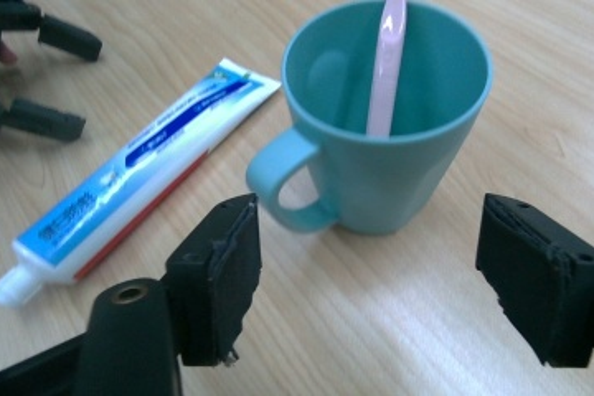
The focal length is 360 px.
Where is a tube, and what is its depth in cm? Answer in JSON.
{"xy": [63, 245], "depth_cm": 19.0}
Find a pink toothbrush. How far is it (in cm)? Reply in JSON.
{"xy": [391, 30], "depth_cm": 16.3}
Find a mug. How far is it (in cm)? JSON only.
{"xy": [375, 175], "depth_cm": 14.9}
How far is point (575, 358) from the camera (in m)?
0.07
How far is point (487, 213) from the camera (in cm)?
9.4
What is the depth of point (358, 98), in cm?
21.0
